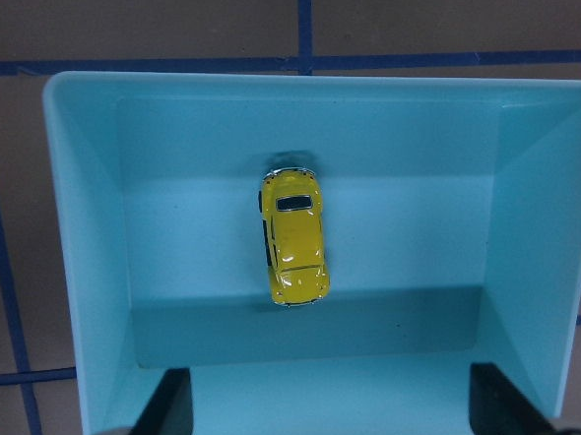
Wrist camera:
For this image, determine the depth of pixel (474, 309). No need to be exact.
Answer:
16 inches
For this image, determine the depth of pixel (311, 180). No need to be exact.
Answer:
13 inches
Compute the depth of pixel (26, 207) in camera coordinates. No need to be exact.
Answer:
14 inches
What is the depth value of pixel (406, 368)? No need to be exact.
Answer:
16 inches
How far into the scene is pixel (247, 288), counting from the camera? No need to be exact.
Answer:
15 inches
